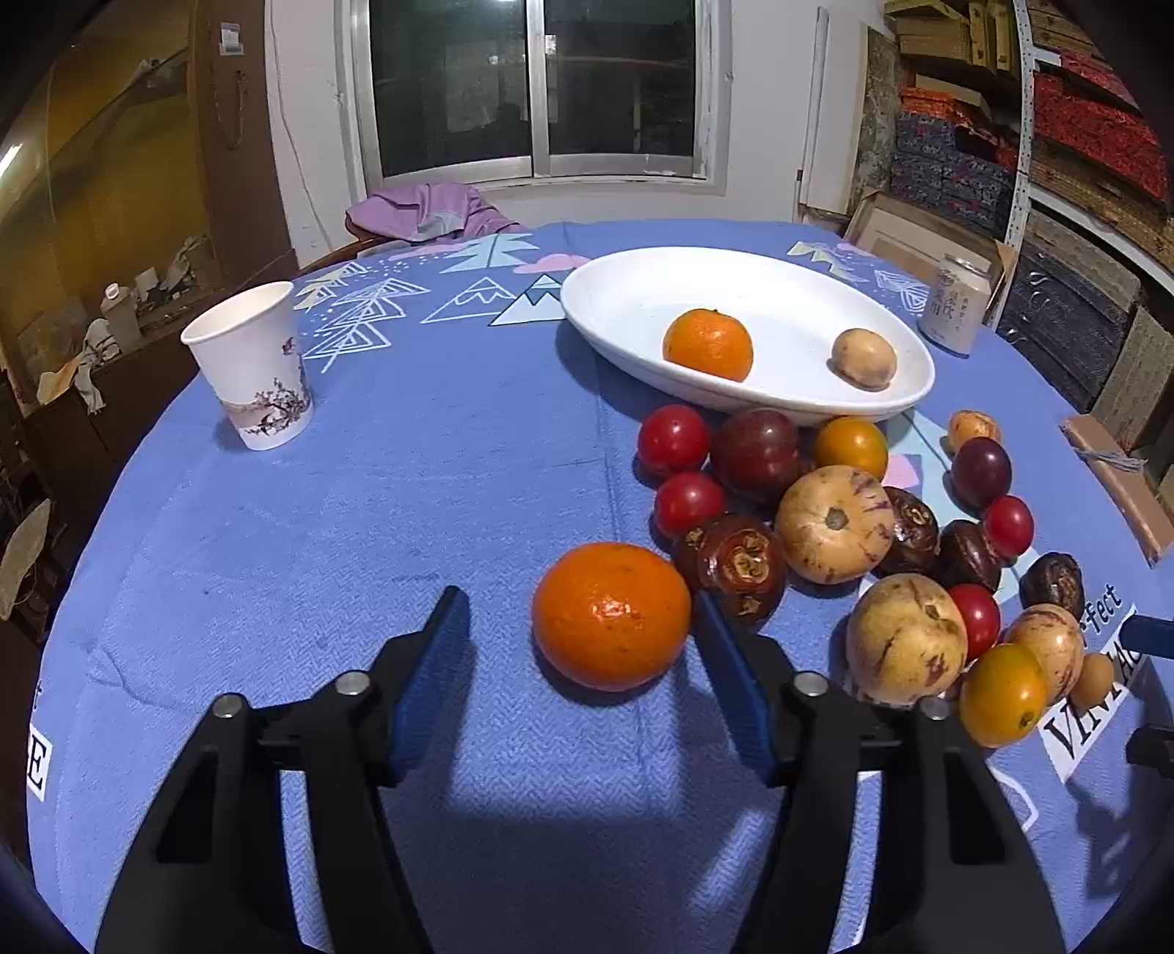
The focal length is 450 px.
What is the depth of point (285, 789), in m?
0.097
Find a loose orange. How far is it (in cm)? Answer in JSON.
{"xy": [611, 616], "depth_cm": 11.1}
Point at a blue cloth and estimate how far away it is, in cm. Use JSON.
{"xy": [410, 477], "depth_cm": 20.1}
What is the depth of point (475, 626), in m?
0.147
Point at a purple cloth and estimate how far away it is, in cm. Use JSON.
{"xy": [426, 208], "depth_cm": 88.5}
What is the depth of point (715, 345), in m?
0.197
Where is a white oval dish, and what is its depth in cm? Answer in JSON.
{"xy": [632, 323], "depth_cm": 29.4}
